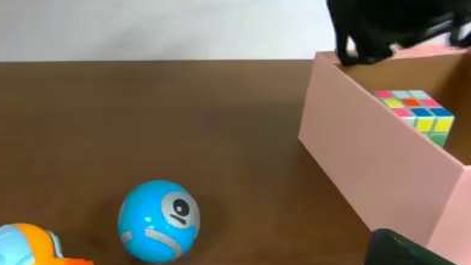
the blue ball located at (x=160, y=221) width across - 5.6cm.
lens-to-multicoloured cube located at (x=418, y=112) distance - 37.3cm.
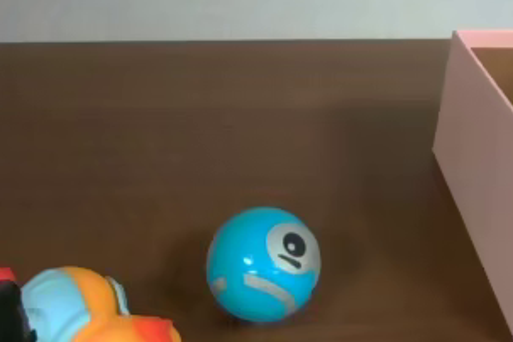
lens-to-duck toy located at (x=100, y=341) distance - 22.0cm.
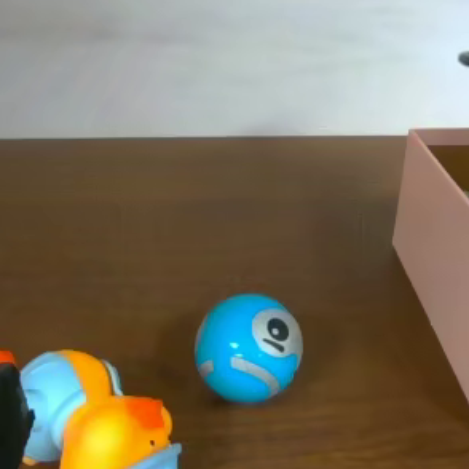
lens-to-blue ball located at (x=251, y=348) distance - 25.9cm.
